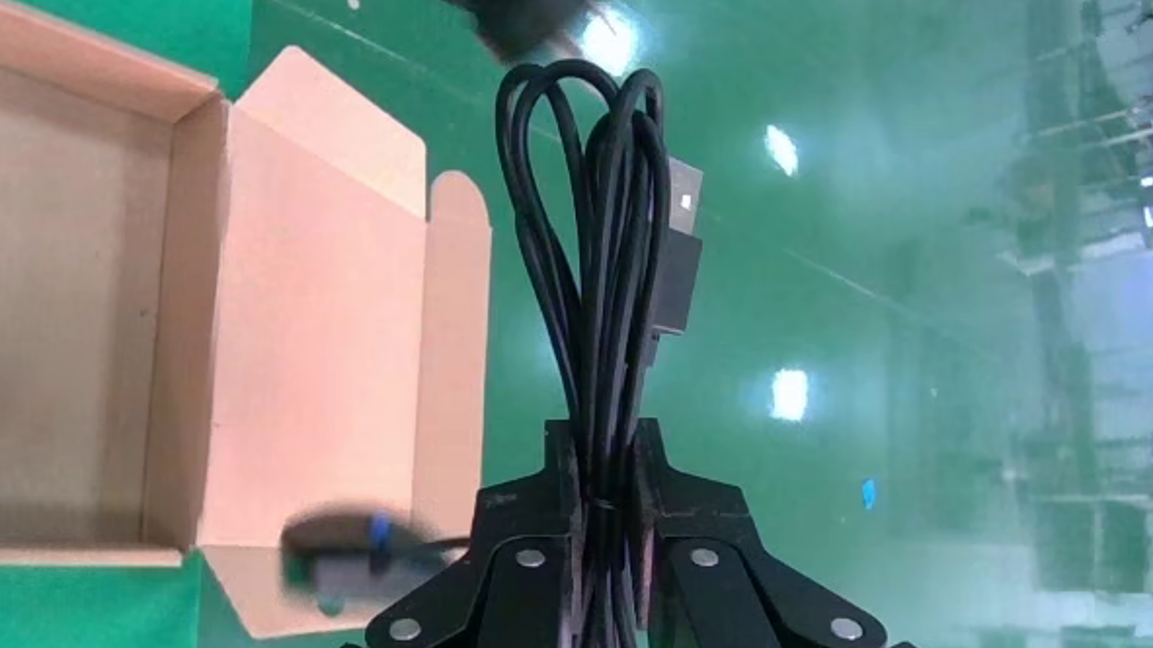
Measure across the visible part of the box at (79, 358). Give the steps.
Physical size: about 22.7 cm
Edges: (50, 564), (125, 48)
Size in pixels = sqrt((125 - 50)^2 + (564 - 48)^2) = 521 px
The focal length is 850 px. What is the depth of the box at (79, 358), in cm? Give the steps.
Depth = focal length * physical size / size in pixels = 850 * 22.7 / 521 = 37.0 cm
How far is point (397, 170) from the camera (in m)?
0.501
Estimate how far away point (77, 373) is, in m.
0.391
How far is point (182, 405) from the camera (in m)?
0.392
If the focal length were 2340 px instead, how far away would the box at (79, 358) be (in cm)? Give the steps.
Depth = focal length * physical size / size in pixels = 2340 * 22.7 / 521 = 102.0 cm
